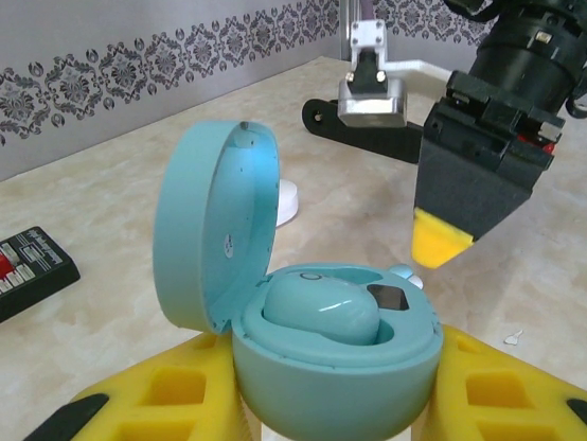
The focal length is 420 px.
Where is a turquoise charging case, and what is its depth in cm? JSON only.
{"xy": [335, 376], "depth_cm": 6.1}
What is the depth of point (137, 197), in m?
0.399
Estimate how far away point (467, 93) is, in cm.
20.7
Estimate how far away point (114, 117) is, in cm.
50.6
